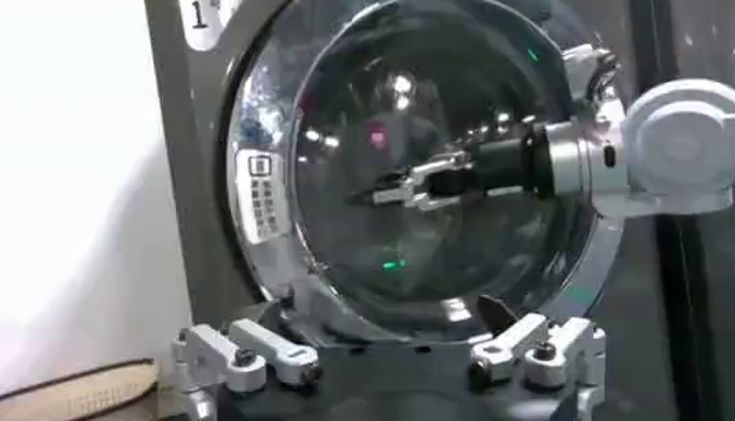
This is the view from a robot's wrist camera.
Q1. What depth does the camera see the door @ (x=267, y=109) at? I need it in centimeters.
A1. 48.3 cm

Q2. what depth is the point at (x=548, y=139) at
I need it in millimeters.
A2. 401 mm

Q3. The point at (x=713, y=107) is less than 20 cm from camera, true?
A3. no

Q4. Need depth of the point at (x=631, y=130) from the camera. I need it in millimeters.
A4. 370 mm

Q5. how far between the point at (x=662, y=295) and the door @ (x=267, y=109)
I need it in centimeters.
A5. 62.5 cm

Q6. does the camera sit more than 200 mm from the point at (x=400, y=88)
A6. yes

